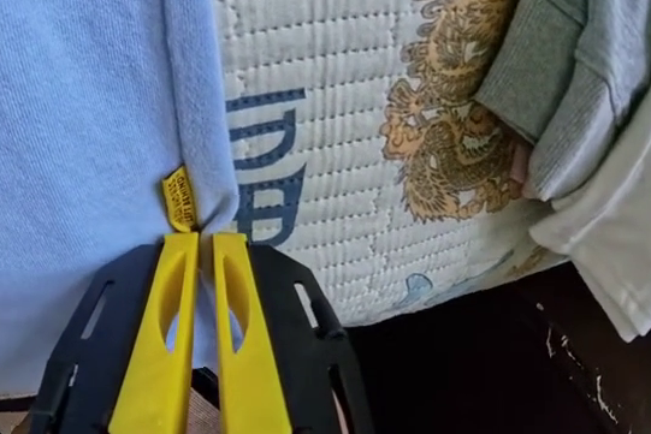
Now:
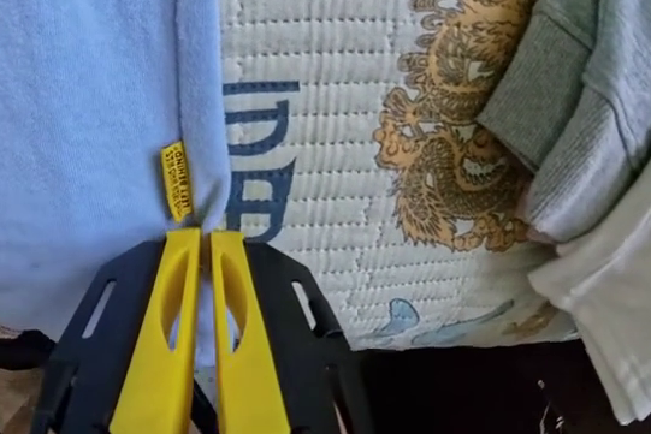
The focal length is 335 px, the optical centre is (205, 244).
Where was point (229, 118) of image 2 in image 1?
[233, 135]
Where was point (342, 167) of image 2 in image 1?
[351, 165]
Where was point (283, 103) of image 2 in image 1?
[289, 113]
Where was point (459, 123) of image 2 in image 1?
[457, 104]
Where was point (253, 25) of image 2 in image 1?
[252, 35]
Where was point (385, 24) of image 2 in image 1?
[388, 18]
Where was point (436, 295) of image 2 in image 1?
[447, 262]
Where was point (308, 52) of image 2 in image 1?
[312, 56]
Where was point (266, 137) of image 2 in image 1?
[273, 148]
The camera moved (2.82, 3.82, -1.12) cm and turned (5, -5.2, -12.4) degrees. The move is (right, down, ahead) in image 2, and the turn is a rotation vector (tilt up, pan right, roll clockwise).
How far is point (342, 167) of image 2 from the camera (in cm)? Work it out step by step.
Same point in image 1: (351, 165)
Lens distortion: too large to triangulate
Depth by eye: about 18.7 cm
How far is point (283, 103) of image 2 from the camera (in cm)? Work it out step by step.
Same point in image 1: (289, 113)
Lens distortion: too large to triangulate
Depth by eye: about 17.3 cm
